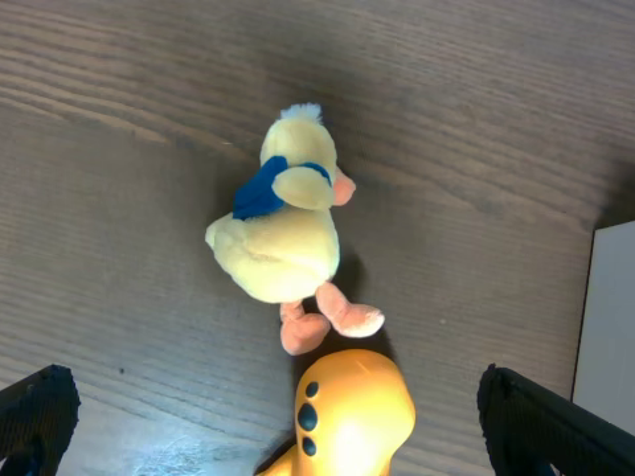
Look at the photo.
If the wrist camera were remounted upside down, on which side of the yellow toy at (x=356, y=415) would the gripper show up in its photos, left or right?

right

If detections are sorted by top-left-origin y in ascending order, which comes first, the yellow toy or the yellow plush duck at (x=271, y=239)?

the yellow plush duck

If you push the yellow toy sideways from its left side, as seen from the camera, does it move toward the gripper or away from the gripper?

away from the gripper

